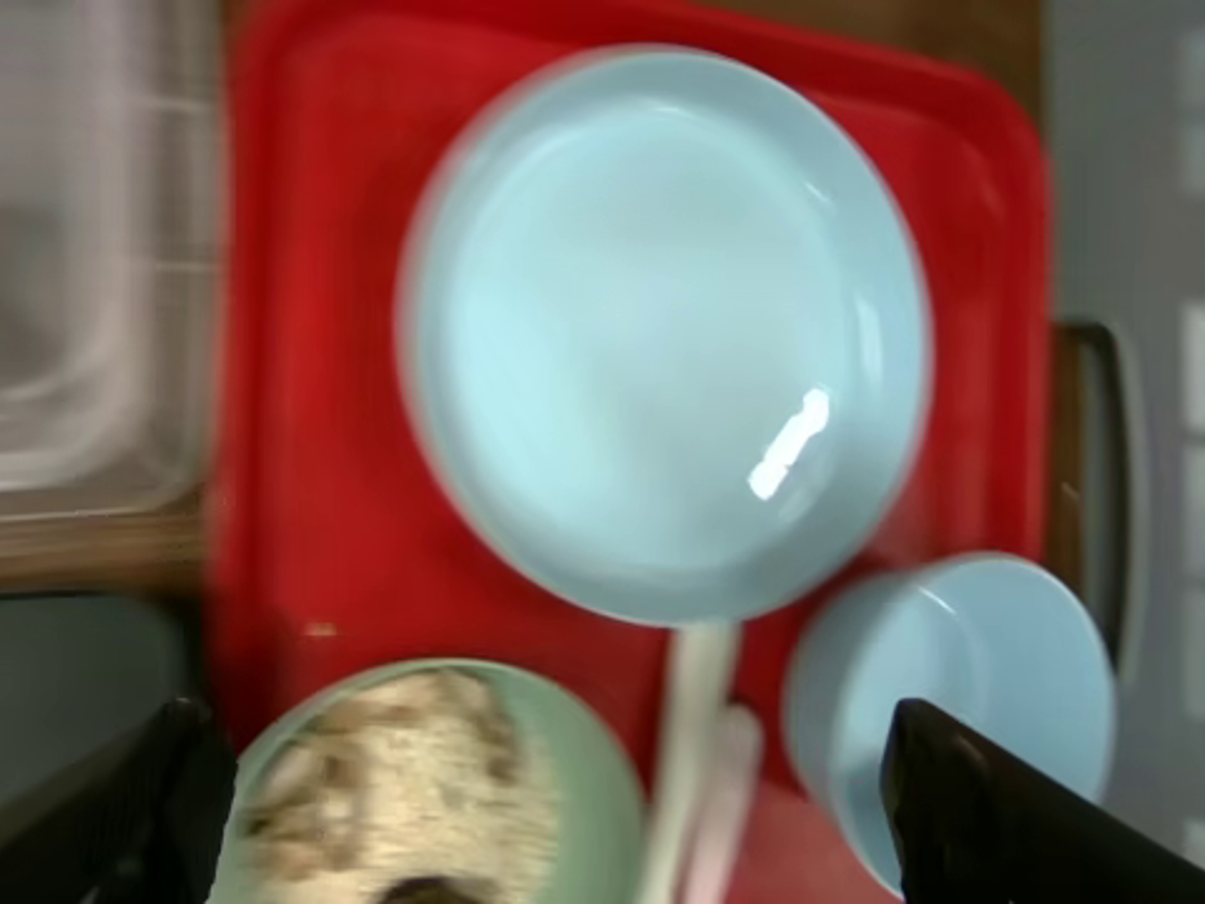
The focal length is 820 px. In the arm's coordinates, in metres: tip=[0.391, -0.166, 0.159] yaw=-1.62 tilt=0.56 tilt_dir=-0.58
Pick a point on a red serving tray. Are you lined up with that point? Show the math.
Red serving tray: pixel (360, 581)
Spot straight below the gripper: (393, 572)
Error right in the image ≈ -0.010 m
Error up in the image ≈ -0.002 m
Image right, in the arm's axes = (cos(yaw), sin(yaw)) = (cos(-1.62), sin(-1.62)) = (-0.049, -0.999)
Image up, in the arm's axes = (-sin(yaw), cos(yaw)) = (0.999, -0.049)
Move = error right * image right + error up * image up = -0.010 * (-0.049, -0.999) + (-0.002) * (0.999, -0.049) = (-0.002, 0.010) m
New position = tip + move = (0.391, -0.166) + (-0.002, 0.010) = (0.389, -0.156) m
Distance to move = sqrt((-0.002)^2 + 0.010^2) = 0.010 m
Lined up (within 0.02 m)? 0.010 < 0.02, so yes
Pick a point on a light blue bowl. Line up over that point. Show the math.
Light blue bowl: pixel (967, 631)
Spot straight below the gripper: (393, 572)
Error right in the image ≈ 0.222 m
Error up in the image ≈ -0.030 m
Image right, in the arm's axes = (cos(yaw), sin(yaw)) = (cos(-1.62), sin(-1.62)) = (-0.049, -0.999)
Image up, in the arm's axes = (-sin(yaw), cos(yaw)) = (0.999, -0.049)
Move = error right * image right + error up * image up = 0.222 * (-0.049, -0.999) + (-0.030) * (0.999, -0.049) = (-0.041, -0.220) m
New position = tip + move = (0.391, -0.166) + (-0.041, -0.220) = (0.350, -0.386) m
Distance to move = sqrt((-0.041)^2 + (-0.220)^2) = 0.224 m
Lined up before moving (within 0.02 m)? 0.224 >= 0.02, so no
